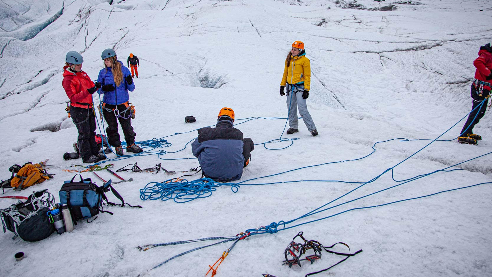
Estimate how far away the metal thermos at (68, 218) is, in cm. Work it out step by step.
Opposite edges: (64, 204), (70, 231)
Real size across the line of sight ≈ 29.6 cm
Size in the image = √((70 - 64)² + (231 - 204)²) = 28 px
Focal length ≈ 270 px
Depth = focal length × real size / size in the image = 270 × 29.6 / 28 = 285.4 cm
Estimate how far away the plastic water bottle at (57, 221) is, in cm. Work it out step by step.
Opposite edges: (54, 207), (63, 233)
Real size across the line of sight ≈ 27.9 cm
Size in the image = √((63 - 54)² + (233 - 207)²) = 28 px
Depth = focal length × real size / size in the image = 270 × 27.9 / 28 = 269.0 cm
